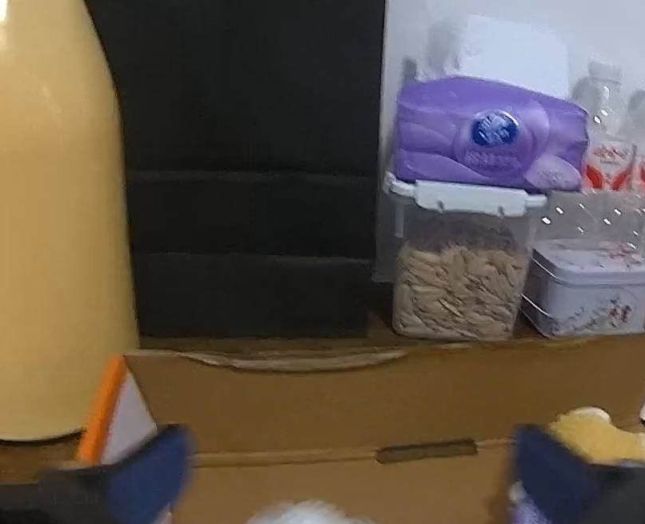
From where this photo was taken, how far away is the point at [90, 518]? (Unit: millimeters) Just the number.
78

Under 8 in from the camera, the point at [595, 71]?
no

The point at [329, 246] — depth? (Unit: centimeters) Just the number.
44

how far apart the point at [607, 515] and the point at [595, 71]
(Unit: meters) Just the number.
0.52

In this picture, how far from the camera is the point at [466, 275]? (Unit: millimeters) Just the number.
435

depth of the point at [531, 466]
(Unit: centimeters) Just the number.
13

